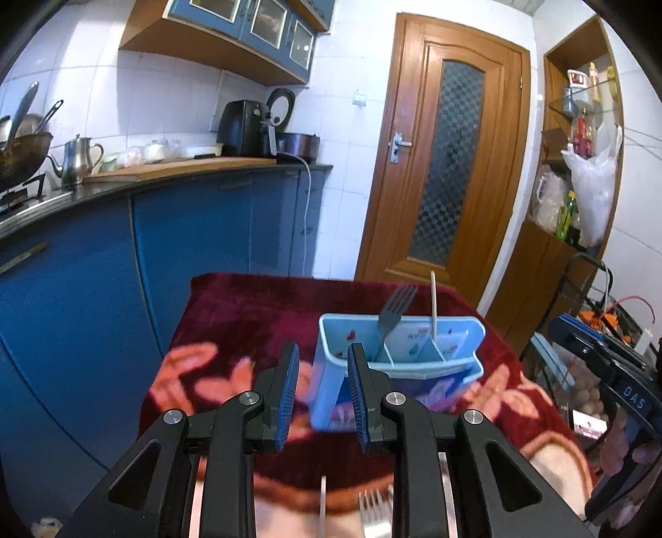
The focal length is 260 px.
Query: Give a pixel on a dark red flowered cloth, and its distance along the optical axis in meters.
Result: (248, 315), 0.391 meters
Query: Depth to the spot at (296, 141), please. (Unit: meters)
Result: 1.195
Query: How far into the scene is the spot at (298, 206), counting from the camera? (Unit: meters)
Result: 1.227
Query: Locate a metal fork and estimate the distance from the camera (meters).
Result: (391, 317), 0.240 meters
Query: What's the depth to the light blue utensil holder? (Unit: meters)
Result: 0.268
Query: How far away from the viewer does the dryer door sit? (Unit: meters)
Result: not in this picture
